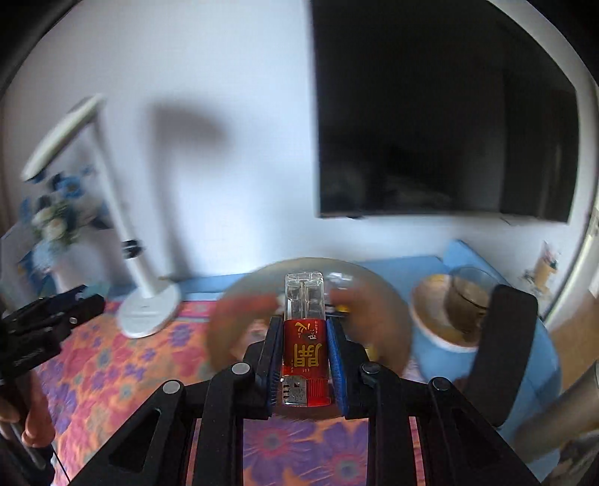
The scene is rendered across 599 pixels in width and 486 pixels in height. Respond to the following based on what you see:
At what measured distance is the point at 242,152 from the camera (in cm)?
36.8

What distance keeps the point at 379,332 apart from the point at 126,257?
472 millimetres

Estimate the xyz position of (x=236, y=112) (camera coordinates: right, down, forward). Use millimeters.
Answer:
(-113, -264, 325)

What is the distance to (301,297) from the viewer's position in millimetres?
125

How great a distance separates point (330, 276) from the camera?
383 millimetres

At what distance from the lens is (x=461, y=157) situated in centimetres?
30.0

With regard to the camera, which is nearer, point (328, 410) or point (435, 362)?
point (328, 410)

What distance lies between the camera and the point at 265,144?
364 mm

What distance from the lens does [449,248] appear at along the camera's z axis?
470mm

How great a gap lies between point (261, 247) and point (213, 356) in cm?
27.6

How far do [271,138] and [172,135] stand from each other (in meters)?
0.189

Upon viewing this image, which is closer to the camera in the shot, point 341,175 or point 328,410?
point 328,410

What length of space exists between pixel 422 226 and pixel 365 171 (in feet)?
0.856

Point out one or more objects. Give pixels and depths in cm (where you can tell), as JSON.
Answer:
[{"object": "amber bowl", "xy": [239, 299], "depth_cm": 35.1}, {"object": "glass", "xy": [467, 299]}, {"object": "blue cup", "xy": [442, 336], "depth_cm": 29.3}, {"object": "flowered worktop", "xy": [124, 378], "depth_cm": 26.3}]

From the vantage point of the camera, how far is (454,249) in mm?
447

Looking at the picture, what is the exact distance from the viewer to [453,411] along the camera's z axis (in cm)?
5.0

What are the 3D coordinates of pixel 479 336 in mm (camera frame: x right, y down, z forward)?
(269, 109, 264)

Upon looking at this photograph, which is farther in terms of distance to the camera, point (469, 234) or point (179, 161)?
point (469, 234)
